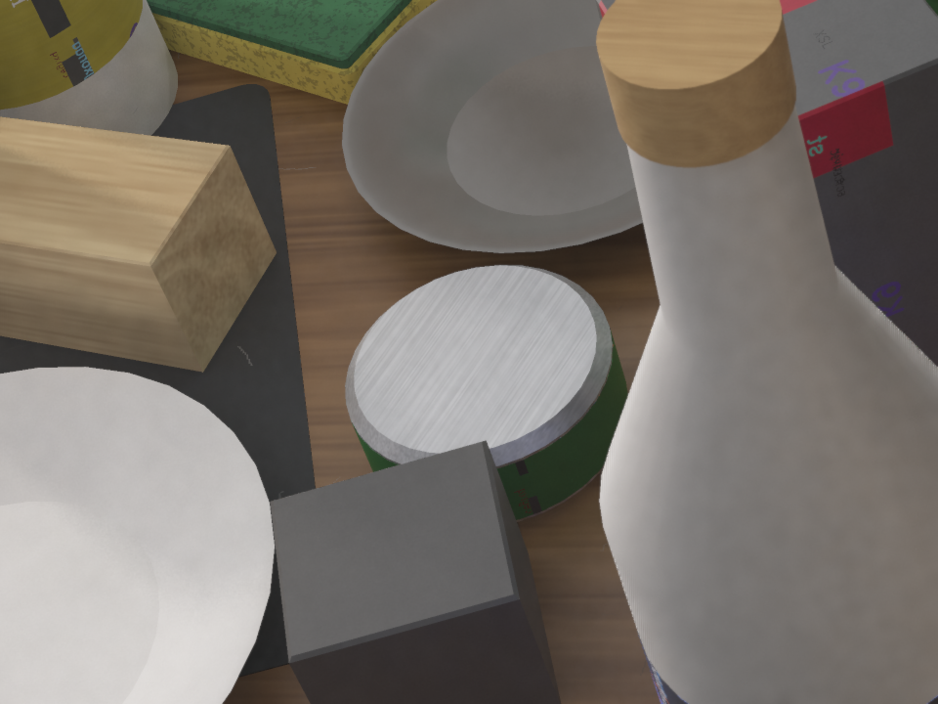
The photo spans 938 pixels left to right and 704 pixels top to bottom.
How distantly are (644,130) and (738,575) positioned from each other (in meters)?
0.096

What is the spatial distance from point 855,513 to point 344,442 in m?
0.344

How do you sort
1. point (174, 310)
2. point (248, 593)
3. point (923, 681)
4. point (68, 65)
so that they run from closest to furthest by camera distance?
point (923, 681) < point (248, 593) < point (174, 310) < point (68, 65)

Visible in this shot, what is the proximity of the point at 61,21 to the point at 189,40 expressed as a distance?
0.079 meters

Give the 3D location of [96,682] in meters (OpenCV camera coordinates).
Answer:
(-0.113, 0.100, 0.689)

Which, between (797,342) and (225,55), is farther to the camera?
(225,55)

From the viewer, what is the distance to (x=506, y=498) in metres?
0.661

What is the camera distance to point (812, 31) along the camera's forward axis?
521mm

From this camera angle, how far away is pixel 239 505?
0.702 m

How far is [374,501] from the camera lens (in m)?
0.640

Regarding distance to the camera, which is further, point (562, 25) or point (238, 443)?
point (562, 25)

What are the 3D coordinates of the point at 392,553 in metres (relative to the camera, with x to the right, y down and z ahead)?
(-0.021, 0.056, 0.626)

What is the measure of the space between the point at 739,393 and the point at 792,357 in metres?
0.012

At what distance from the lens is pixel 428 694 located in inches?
24.80

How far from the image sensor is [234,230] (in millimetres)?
777

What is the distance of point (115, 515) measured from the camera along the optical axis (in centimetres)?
73.2

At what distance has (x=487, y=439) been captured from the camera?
675 millimetres

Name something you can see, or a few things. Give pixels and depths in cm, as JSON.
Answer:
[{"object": "can", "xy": [492, 380], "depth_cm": 69.0}, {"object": "plate", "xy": [492, 129], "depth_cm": 81.6}]
